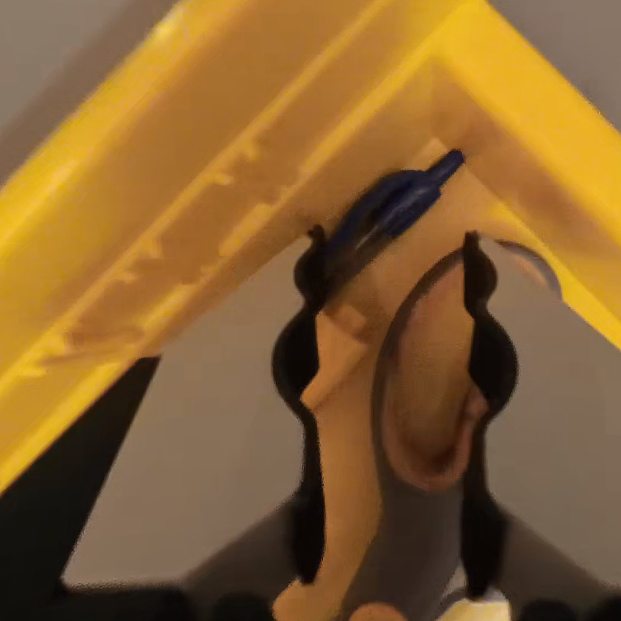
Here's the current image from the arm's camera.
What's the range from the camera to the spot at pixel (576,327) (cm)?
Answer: Roughly 9.5 centimeters.
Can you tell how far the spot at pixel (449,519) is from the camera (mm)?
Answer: It's roughly 157 millimeters from the lens.
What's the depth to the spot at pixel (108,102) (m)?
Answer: About 0.082 meters from the camera.
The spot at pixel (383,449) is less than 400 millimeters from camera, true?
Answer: yes
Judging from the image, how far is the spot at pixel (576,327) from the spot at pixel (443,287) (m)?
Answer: roughly 0.065 meters
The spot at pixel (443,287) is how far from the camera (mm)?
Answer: Estimated at 159 millimeters.
